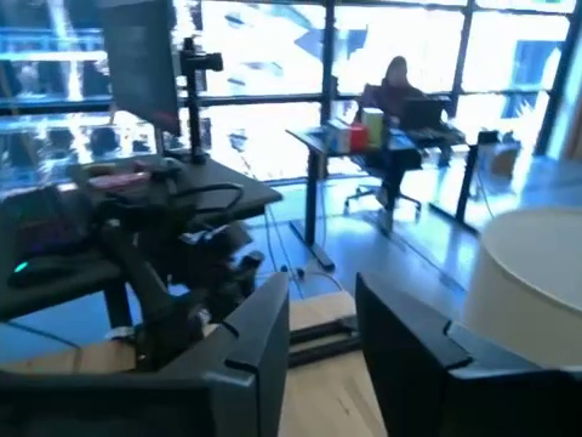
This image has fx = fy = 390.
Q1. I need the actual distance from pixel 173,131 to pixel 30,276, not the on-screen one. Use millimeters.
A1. About 435 mm

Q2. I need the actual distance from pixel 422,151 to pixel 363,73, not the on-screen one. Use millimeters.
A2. About 1641 mm

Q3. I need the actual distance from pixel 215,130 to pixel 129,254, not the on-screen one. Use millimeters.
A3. About 2933 mm

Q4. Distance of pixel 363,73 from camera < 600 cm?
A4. Yes

